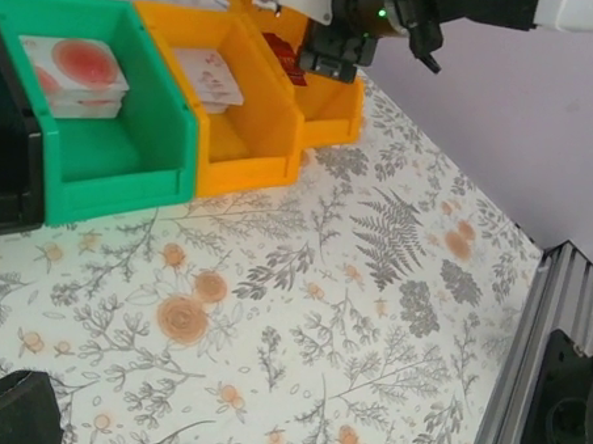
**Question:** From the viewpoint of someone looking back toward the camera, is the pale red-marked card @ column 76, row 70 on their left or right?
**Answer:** right

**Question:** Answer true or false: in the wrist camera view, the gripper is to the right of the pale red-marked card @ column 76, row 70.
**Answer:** true

